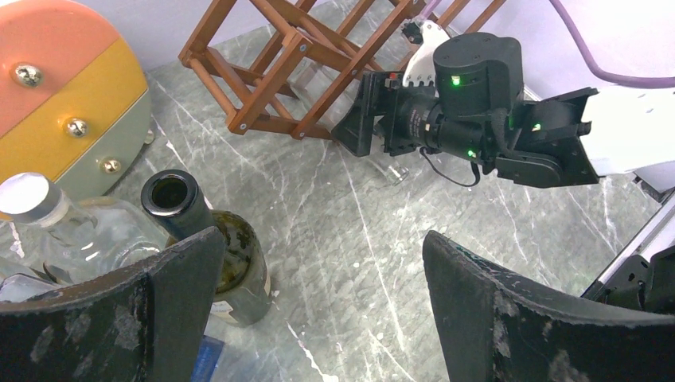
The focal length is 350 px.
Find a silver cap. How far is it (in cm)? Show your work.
Location: (29, 192)
Endpoints: (31, 173), (31, 222)
Span in pixels = 222 - 173 = 49 px
Real span: about 3.5 cm
Distance = focal length * real span / span in pixels = 350 * 3.5 / 49 = 25.0 cm
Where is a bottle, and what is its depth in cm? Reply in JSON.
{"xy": [172, 196], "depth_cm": 18.7}
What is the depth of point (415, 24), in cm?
37.5
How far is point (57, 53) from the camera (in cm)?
33.1
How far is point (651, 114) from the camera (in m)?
0.247
